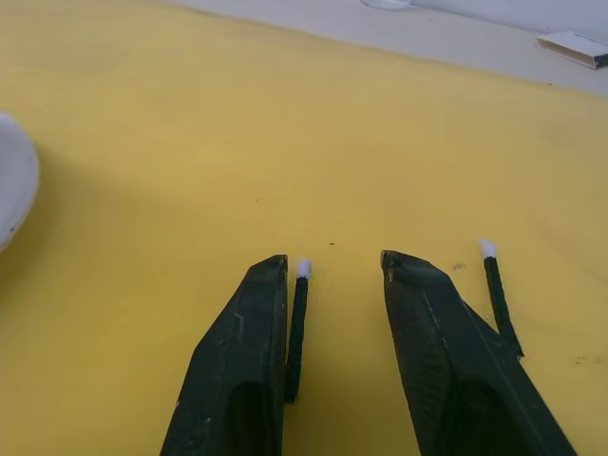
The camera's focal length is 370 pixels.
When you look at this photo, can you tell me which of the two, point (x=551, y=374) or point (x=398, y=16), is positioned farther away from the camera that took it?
Point (x=398, y=16)

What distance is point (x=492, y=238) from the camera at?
12.8 centimeters

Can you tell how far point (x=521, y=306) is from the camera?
10.8 centimeters

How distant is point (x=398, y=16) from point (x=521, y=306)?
39.3 centimeters

